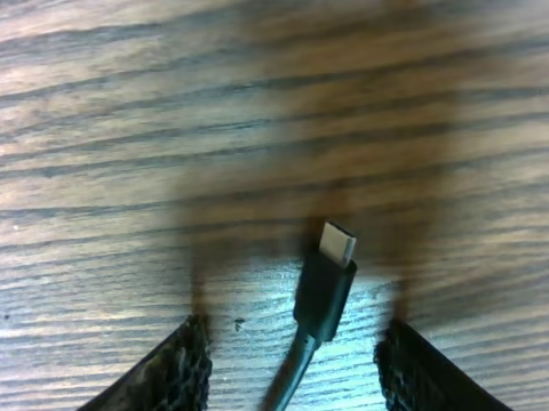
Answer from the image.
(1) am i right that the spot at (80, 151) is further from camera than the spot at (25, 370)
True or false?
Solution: false
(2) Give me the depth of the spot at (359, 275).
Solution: 8.8 centimeters
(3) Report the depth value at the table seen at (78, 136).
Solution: 8.3 centimeters
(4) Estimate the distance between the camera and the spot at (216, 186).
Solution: 8.3 centimeters
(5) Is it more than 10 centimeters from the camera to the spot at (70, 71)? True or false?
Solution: false
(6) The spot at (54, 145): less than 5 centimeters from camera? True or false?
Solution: false
